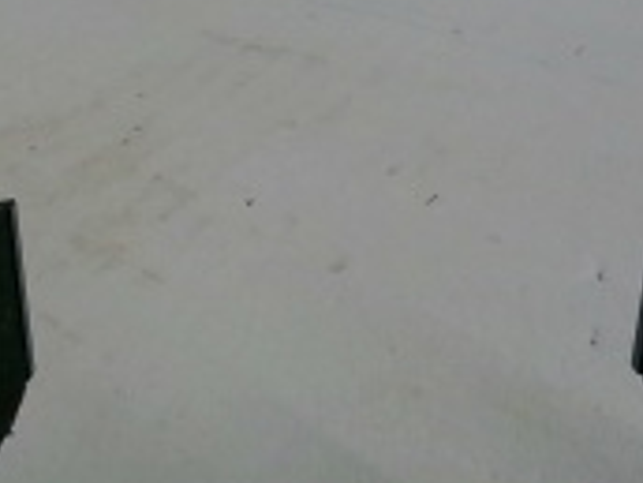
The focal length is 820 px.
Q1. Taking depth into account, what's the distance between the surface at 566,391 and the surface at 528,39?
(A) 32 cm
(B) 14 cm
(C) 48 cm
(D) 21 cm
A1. (B)

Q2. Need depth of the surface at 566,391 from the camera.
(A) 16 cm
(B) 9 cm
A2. (A)

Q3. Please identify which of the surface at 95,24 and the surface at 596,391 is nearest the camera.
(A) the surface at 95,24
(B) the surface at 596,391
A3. (B)

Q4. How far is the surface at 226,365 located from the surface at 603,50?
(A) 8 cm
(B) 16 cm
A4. (B)

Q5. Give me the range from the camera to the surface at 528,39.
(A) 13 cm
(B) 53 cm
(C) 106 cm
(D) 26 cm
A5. (D)

